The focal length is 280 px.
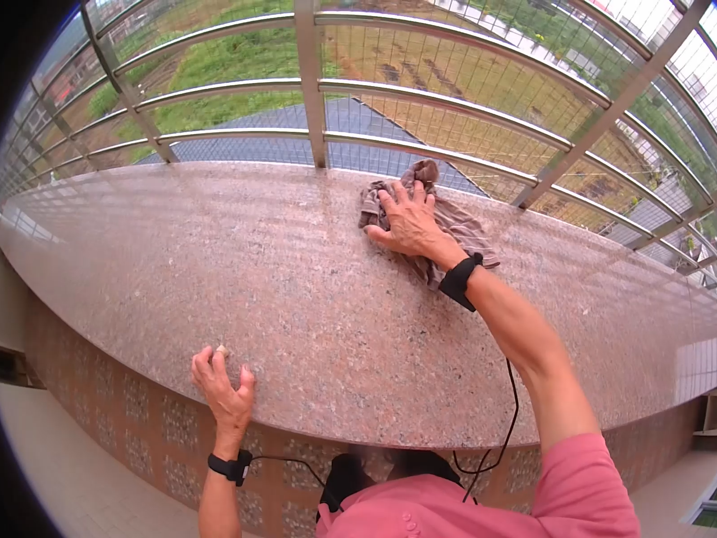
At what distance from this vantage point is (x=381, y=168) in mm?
529

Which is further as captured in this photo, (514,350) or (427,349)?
(427,349)

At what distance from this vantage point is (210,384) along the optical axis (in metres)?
0.34

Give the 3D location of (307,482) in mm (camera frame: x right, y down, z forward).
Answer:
(-275, 970, 980)

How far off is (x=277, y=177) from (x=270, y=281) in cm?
21.0

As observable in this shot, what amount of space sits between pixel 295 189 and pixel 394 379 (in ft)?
1.24

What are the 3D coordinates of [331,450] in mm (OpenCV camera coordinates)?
(-149, 814, 1055)

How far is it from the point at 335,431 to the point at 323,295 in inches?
8.47

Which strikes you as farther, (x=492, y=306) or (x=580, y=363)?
(x=580, y=363)

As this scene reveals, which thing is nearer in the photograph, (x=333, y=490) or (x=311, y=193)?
(x=311, y=193)

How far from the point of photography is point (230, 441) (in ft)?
1.04

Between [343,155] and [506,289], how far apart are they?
390mm

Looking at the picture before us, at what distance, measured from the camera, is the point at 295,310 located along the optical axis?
0.42m

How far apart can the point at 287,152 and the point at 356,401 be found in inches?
18.89

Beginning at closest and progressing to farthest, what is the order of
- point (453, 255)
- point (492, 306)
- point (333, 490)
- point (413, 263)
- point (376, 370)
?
1. point (492, 306)
2. point (453, 255)
3. point (376, 370)
4. point (413, 263)
5. point (333, 490)

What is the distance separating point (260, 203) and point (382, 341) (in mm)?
332

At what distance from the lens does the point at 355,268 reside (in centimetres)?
44.6

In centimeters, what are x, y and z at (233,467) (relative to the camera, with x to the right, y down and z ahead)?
(-20.5, 29.5, 31.0)

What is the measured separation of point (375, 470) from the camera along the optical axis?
100.3cm

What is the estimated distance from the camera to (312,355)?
0.40m

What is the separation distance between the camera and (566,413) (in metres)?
0.17

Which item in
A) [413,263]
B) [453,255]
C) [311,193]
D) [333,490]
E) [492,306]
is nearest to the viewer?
[492,306]

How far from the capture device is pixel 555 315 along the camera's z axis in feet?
1.37
